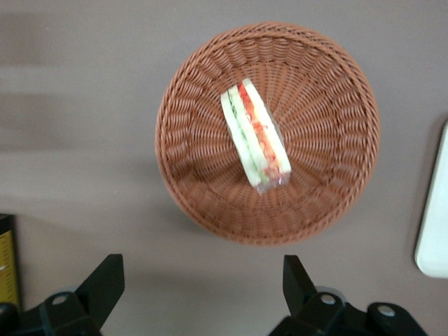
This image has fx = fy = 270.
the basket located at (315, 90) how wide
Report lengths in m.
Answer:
The real width of the basket located at (315, 90) is roughly 0.287 metres.
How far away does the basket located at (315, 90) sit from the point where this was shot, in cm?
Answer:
The basket located at (315, 90) sits 37.7 centimetres from the camera.
